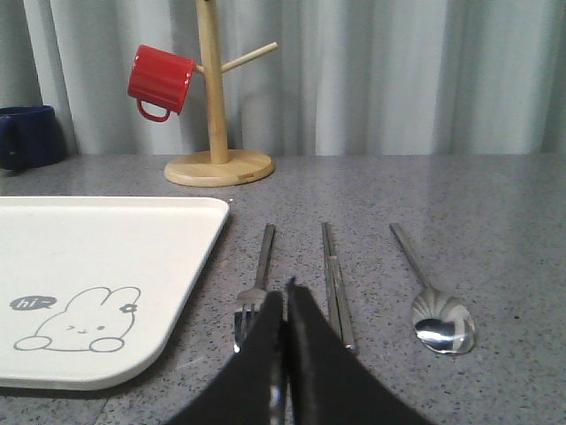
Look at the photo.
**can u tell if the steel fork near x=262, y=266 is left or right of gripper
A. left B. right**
A.

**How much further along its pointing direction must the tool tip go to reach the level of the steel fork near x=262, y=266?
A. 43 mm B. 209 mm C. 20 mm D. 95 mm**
B.

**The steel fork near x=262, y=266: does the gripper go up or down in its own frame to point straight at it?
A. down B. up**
A.

